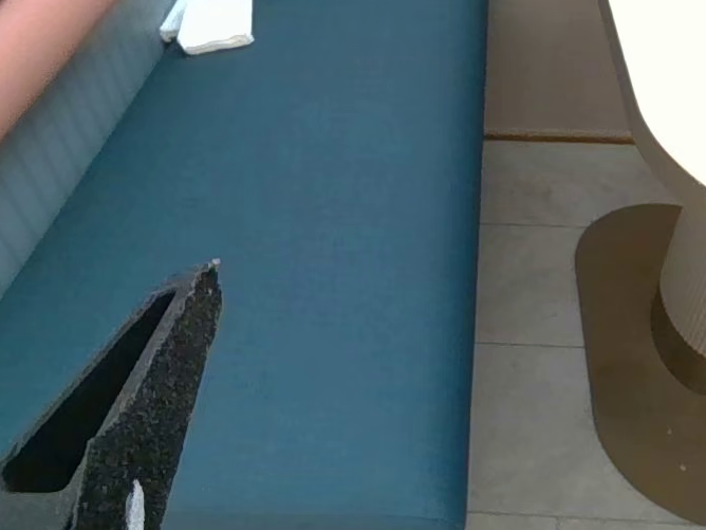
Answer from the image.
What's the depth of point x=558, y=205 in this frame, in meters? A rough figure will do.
Around 1.43 meters.
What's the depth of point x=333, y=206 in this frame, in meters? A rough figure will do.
Around 0.79 meters.
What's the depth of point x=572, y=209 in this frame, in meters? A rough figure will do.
Around 1.42 meters.
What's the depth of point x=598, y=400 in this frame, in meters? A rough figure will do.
Around 1.09 meters.
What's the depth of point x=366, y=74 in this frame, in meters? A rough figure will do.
Around 0.99 meters.
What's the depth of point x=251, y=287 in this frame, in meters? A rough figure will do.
Around 0.71 meters.
